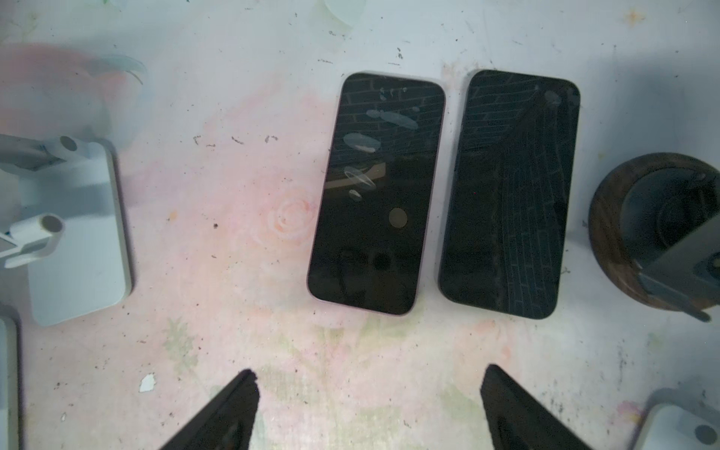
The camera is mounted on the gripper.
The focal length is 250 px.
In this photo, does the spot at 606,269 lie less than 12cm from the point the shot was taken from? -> no
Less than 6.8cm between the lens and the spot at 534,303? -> no
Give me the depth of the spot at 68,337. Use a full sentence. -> The spot at 68,337 has a depth from the camera of 17.4cm.
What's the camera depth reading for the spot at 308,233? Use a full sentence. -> From the lens, the spot at 308,233 is about 17.4cm away.
